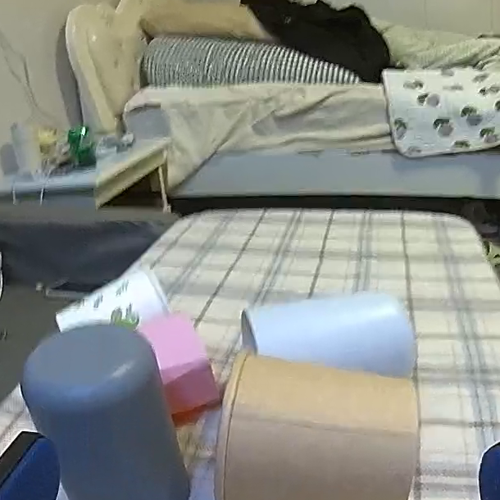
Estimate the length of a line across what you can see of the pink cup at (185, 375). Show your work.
True span: about 6.7 cm
Endpoints: (161, 313), (200, 411)
Span in the image = sqrt((200 - 161)^2 + (411 - 313)^2) = 105 px
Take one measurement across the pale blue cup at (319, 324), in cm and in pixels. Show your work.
True span: about 10.8 cm
Endpoints: (243, 313), (414, 339)
Span in the image = sqrt((414 - 243)^2 + (339 - 313)^2) = 173 px
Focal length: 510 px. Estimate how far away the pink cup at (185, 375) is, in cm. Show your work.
Depth = focal length * true span / span in the image = 510 * 6.7 / 105 = 32.5 cm
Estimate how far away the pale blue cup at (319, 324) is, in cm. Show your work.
Depth = focal length * true span / span in the image = 510 * 10.8 / 173 = 31.8 cm
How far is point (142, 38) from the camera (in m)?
1.789
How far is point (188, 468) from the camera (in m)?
0.288
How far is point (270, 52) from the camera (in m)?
1.652
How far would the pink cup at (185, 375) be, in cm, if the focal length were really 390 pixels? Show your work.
Depth = focal length * true span / span in the image = 390 * 6.7 / 105 = 24.9 cm
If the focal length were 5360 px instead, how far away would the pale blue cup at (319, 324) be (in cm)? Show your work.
Depth = focal length * true span / span in the image = 5360 * 10.8 / 173 = 334.6 cm
